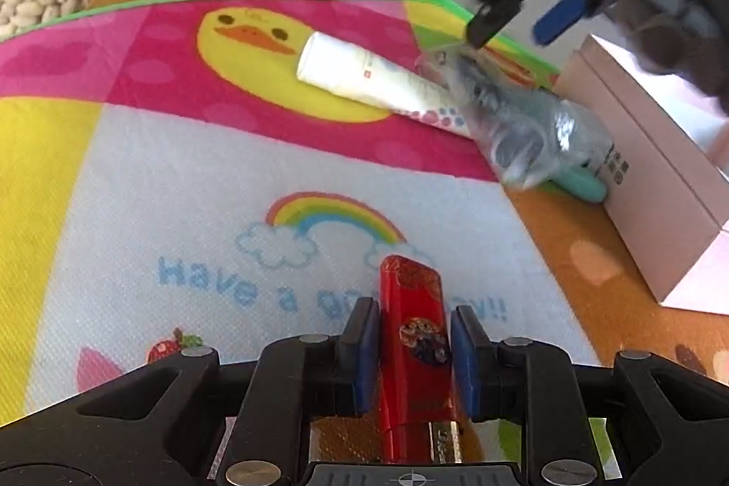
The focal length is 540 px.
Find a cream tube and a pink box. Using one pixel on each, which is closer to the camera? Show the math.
Cream tube: pixel (330, 64), depth ≈ 26.3 cm
Pink box: pixel (696, 237), depth ≈ 22.8 cm
Compare the depths: 22.8 < 26.3
Closer to the camera: pink box
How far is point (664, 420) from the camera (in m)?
0.068
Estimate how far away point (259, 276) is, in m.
0.162
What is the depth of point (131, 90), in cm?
20.8
